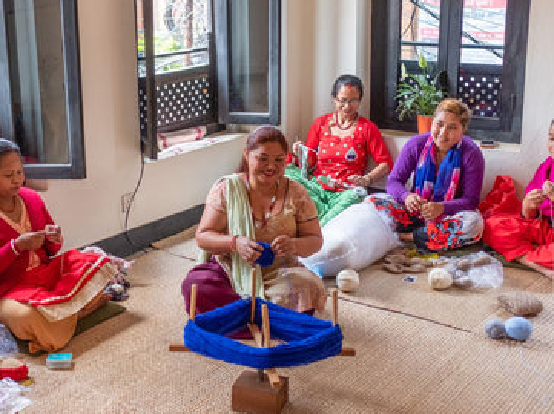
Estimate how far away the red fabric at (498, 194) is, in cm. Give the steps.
Edges: (501, 174), (501, 214)
True size ≈ 23.0 cm
Size in pixels = 214 - 174 = 40 px
Focal length ≈ 850 px
Depth = focal length · true size / size in pixels = 850 · 23.0 / 40 = 488.8 cm
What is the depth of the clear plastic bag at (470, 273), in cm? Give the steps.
Edges: (445, 266), (503, 267)
True size ≈ 30.4 cm
Size in pixels = √((503 - 445)² + (267 - 266)²) = 58 px
Depth = focal length · true size / size in pixels = 850 · 30.4 / 58 = 445.5 cm
